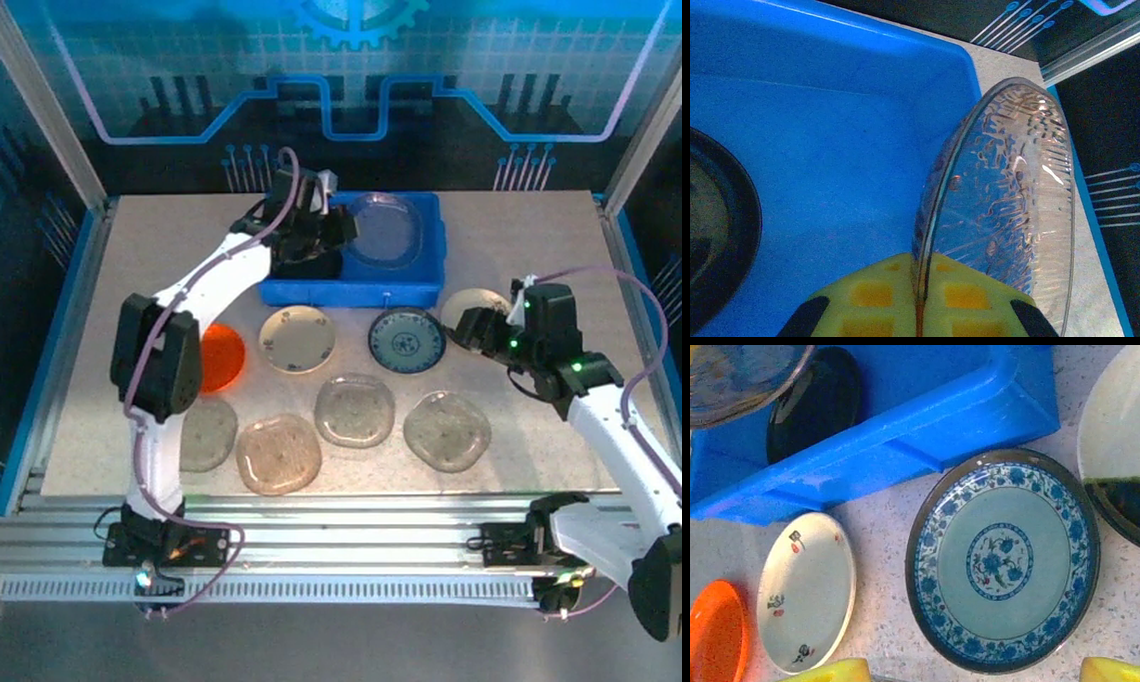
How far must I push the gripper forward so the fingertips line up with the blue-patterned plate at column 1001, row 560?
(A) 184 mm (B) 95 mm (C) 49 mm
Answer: (A) 184 mm
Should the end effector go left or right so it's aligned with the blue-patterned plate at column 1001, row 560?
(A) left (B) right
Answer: (B) right
